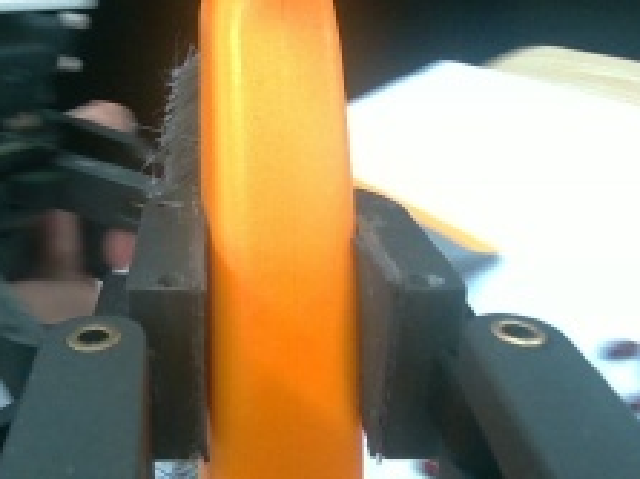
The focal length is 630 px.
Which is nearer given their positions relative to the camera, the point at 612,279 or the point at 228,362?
the point at 228,362

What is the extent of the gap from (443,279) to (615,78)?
538mm

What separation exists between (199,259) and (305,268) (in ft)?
0.05

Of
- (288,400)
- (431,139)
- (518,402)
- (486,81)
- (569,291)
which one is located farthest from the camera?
(486,81)

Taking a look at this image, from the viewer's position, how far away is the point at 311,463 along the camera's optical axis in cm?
8.4

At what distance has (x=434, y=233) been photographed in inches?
15.57

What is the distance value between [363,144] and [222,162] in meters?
0.45

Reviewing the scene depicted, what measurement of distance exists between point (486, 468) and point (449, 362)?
0.01 metres

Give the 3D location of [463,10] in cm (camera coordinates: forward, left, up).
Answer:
(130.4, -27.9, 45.8)

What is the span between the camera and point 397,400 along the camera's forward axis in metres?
0.08

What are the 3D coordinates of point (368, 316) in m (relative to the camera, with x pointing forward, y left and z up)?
(0.087, -0.006, -0.011)

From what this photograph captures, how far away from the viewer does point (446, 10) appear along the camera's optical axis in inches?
51.11

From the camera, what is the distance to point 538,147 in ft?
1.53

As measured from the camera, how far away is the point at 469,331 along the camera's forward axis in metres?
0.08

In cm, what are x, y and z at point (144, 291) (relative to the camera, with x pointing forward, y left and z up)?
(7.3, 2.1, -0.6)

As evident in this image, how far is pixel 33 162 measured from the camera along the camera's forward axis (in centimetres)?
21.0

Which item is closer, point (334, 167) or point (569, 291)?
point (334, 167)

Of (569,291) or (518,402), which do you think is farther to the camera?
(569,291)

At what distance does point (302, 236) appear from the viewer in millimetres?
88

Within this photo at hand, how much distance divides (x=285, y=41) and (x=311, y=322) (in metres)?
0.04

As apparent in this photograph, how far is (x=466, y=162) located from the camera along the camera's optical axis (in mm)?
470

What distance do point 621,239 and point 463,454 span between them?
12.84 inches

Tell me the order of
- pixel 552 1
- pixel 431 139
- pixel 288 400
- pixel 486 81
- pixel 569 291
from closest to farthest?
pixel 288 400 < pixel 569 291 < pixel 431 139 < pixel 486 81 < pixel 552 1
